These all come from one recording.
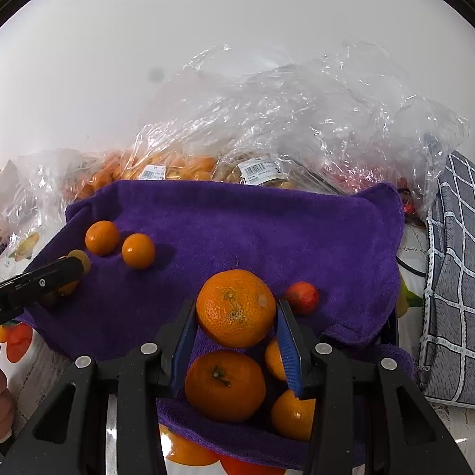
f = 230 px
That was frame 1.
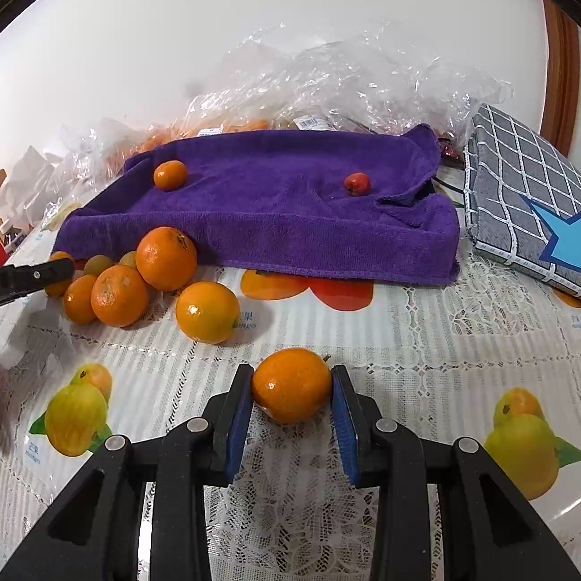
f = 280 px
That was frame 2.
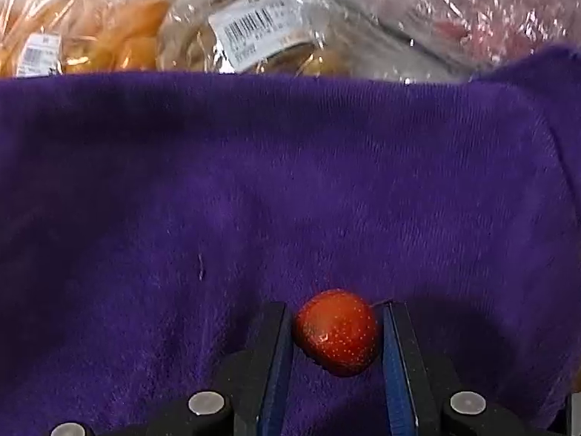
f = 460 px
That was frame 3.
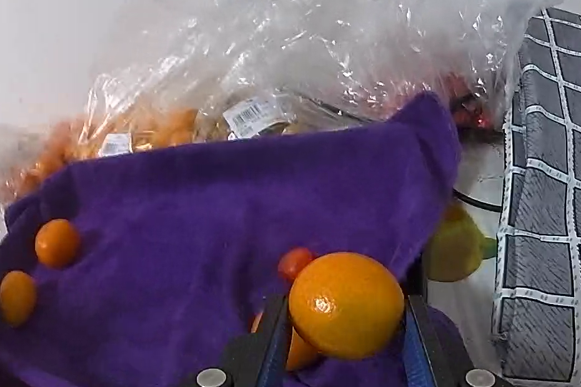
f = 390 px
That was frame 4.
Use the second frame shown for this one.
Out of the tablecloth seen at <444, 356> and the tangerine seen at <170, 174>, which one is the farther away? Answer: The tangerine is more distant.
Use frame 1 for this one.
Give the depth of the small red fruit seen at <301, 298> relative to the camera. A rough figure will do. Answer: About 142 mm.
